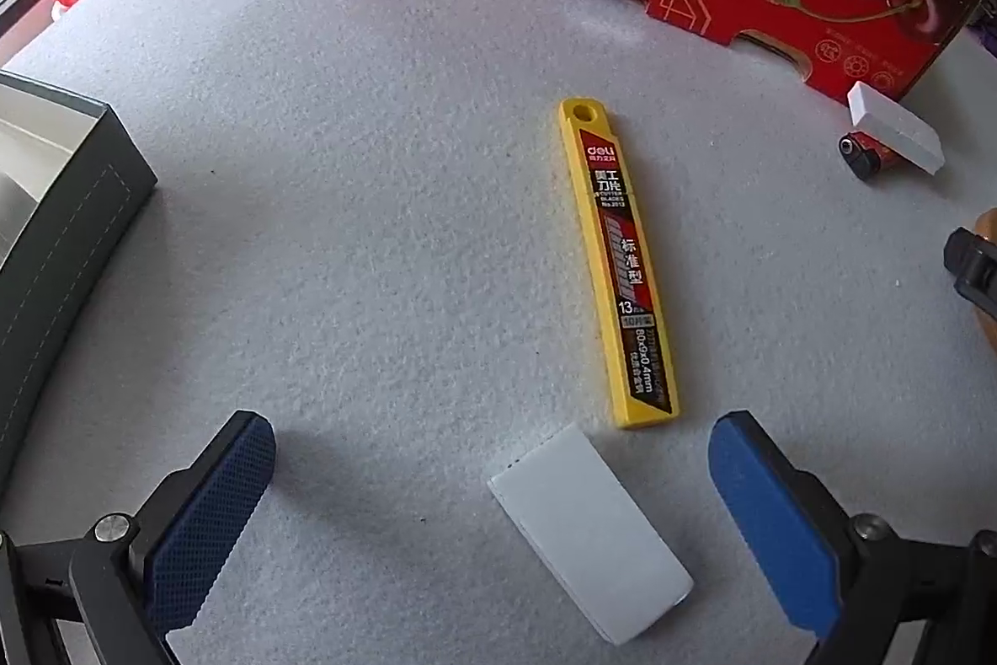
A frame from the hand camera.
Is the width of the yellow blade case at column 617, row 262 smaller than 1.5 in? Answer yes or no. yes
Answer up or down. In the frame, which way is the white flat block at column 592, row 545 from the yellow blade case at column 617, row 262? down
